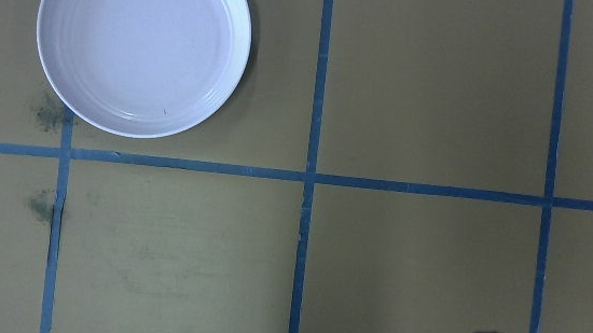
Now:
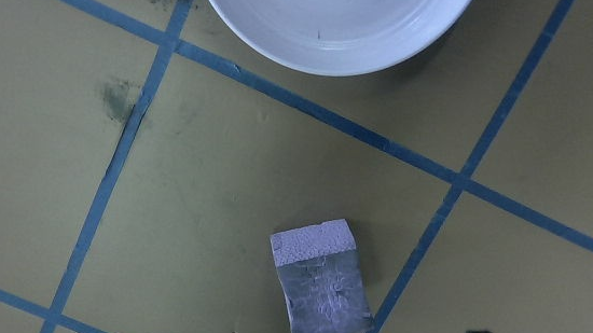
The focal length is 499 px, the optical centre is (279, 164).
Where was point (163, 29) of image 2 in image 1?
[58, 146]
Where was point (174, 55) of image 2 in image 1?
[71, 160]
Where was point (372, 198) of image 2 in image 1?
[250, 213]
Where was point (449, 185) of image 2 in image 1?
[302, 183]
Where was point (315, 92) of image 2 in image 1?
[178, 151]
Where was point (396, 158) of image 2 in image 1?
[255, 177]
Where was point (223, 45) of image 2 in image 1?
[103, 142]
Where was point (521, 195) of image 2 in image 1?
[359, 172]
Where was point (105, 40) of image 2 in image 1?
[21, 167]
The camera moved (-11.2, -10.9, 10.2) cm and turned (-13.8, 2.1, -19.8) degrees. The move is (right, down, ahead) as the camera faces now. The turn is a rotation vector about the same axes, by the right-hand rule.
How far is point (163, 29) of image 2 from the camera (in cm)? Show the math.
Same point in image 1: (58, 146)
Lens distortion: small
Without the rotation = (58, 146) rotated by (13.8, -2.1, 19.8) degrees = (65, -61)
Disparity in x = 65 − 163 = -98 px
Pixels from centre = 65 − 279 = -214 px
Depth = (focal length × move right − pixels from centre × move ahead) ÷ disparity = (499 × (-11.2) − (-214) × 10.2) ÷ (-98) = (-5588.8 − (-2182.8)) ÷ (-98) = -3406 ÷ (-98) = 34.8 cm
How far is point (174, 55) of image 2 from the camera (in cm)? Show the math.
Same point in image 1: (71, 160)
Lens distortion: small
Without the rotation = (71, 160) rotated by (13.8, -2.1, 19.8) degrees = (75, -41)
Disparity in x = 75 − 174 = -99 px
Pixels from centre = 75 − 279 = -204 px
Depth = (focal length × move right − pixels from centre × move ahead) ÷ disparity = (499 × (-11.2) − (-204) × 10.2) ÷ (-99) = (-5588.8 − (-2080.8)) ÷ (-99) = -3508 ÷ (-99) = 35.4 cm
